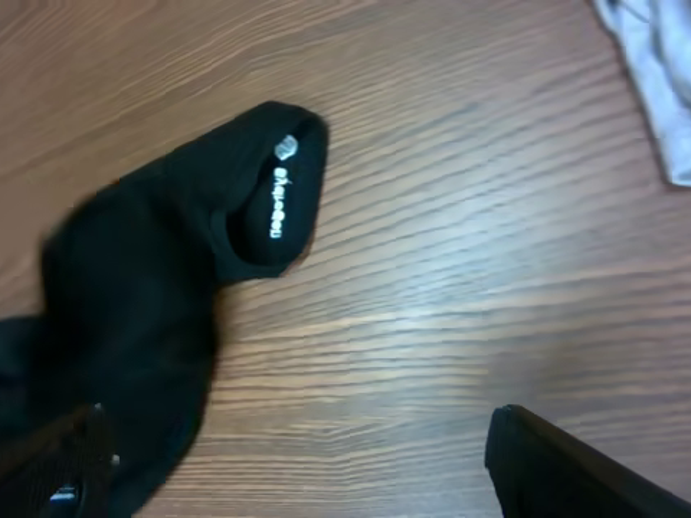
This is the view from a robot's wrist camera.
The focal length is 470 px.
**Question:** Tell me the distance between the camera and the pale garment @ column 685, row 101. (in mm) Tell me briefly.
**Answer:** Close to 244 millimeters.

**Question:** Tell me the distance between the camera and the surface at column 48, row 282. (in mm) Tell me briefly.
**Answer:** Close to 400 millimeters.

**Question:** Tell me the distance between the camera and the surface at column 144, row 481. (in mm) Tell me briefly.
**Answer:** Close to 357 millimeters.

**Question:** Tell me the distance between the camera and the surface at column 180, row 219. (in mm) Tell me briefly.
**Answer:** Close to 352 millimeters.

